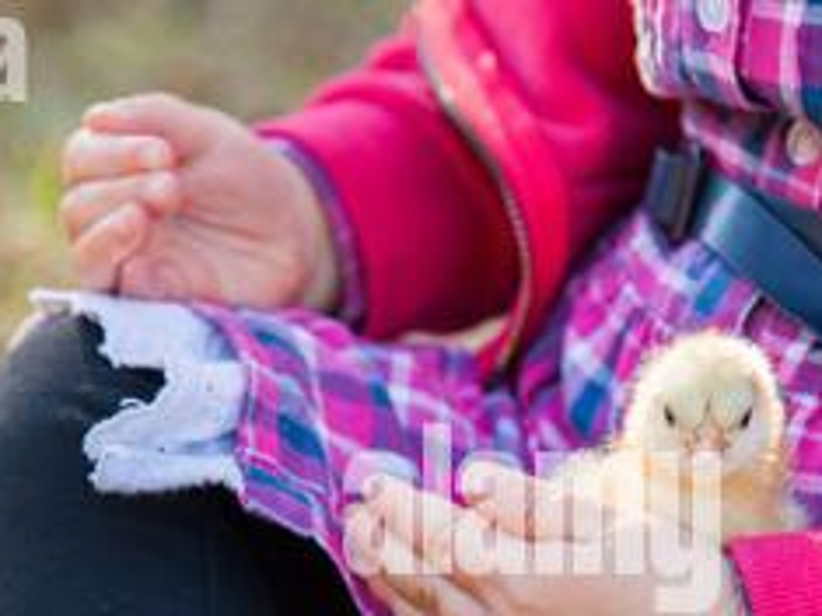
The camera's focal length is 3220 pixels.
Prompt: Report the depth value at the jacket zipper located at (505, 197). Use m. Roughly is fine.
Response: 0.84 metres.

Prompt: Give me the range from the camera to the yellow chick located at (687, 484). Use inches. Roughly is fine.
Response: 29 inches.

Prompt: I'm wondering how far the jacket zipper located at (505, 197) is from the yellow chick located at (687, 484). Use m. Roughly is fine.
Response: 0.14 metres.

